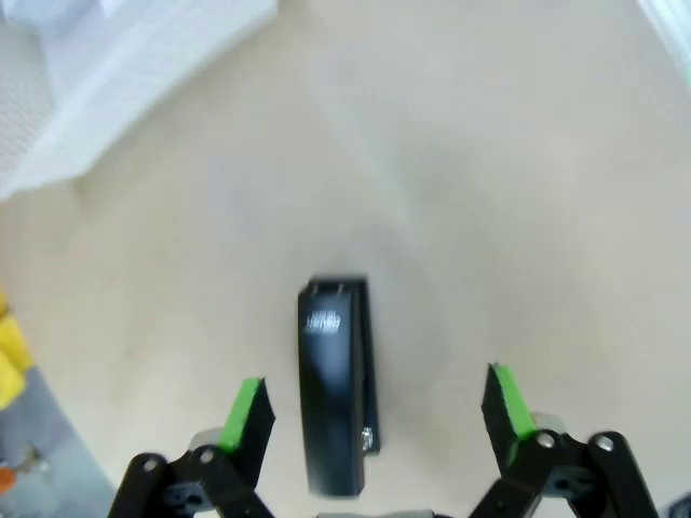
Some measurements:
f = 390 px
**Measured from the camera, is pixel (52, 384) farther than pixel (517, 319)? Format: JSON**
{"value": true}

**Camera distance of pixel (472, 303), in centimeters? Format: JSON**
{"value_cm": 20.2}

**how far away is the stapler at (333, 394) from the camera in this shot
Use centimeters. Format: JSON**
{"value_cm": 17.8}

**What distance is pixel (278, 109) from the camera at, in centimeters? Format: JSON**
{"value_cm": 20.1}

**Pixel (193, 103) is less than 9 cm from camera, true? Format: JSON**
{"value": false}

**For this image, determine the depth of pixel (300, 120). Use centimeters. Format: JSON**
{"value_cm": 20.0}

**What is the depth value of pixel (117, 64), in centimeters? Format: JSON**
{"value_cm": 14.6}

